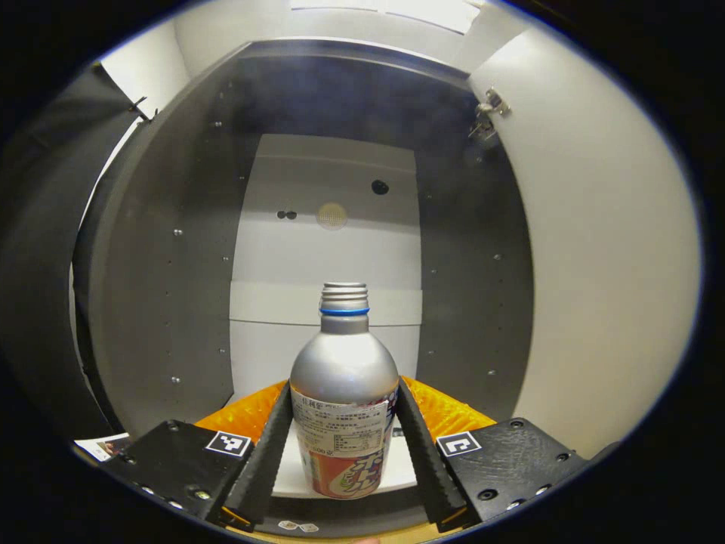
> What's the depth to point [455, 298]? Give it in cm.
Around 32.7 cm.
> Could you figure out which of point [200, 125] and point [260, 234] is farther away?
Point [260, 234].
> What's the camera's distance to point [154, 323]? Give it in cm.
Around 14.0 cm.
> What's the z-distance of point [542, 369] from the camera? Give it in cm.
Around 15.6 cm.
